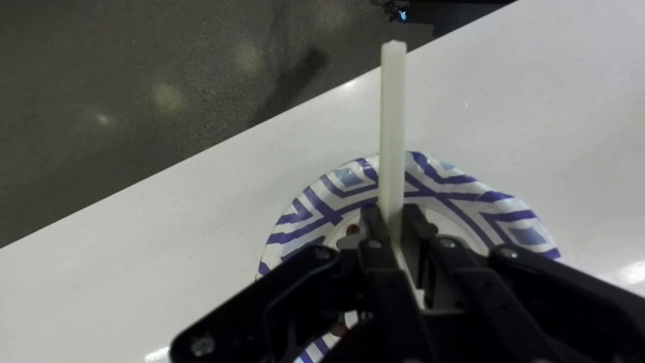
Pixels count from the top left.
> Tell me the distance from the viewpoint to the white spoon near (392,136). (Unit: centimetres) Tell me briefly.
Looking through the camera, the white spoon near (392,136) is about 16 cm away.
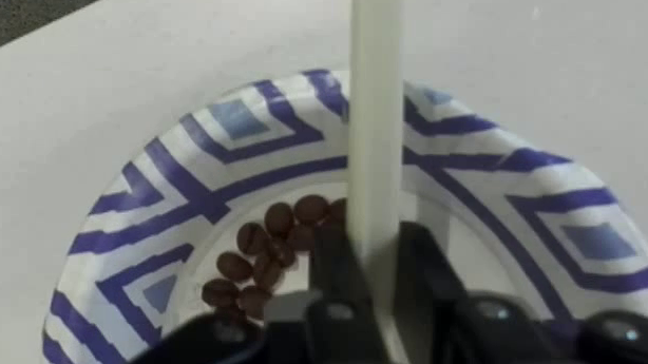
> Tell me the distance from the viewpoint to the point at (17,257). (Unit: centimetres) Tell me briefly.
Looking through the camera, the point at (17,257) is about 23 cm away.
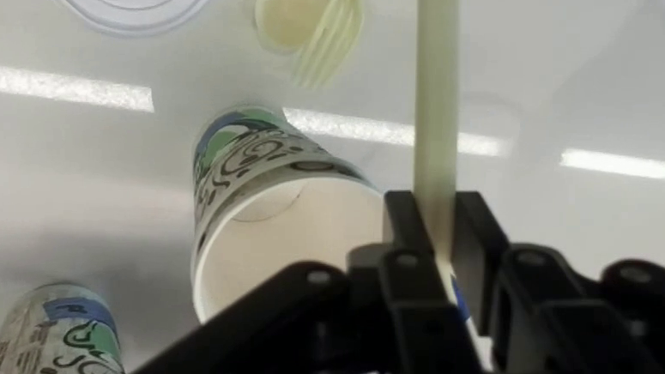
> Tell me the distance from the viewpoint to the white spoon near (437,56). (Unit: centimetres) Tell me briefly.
Looking through the camera, the white spoon near (437,56) is about 16 cm away.
